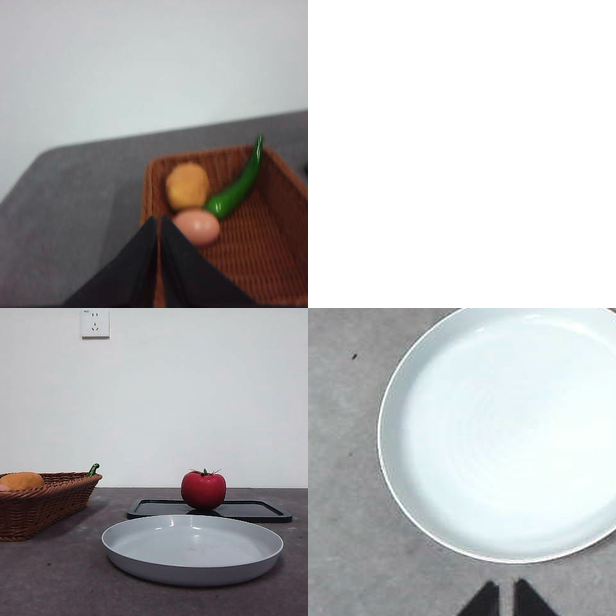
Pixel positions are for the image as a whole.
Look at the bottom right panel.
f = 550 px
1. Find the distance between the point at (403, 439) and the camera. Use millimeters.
The point at (403, 439) sits about 370mm away.
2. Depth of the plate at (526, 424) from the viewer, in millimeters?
356mm, roughly.
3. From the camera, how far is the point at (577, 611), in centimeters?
Looks like 31.2cm.
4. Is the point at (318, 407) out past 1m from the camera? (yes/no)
No.
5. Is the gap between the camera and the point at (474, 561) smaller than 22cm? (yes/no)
No.
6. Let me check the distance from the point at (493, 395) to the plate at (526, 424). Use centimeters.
roughly 3.2cm
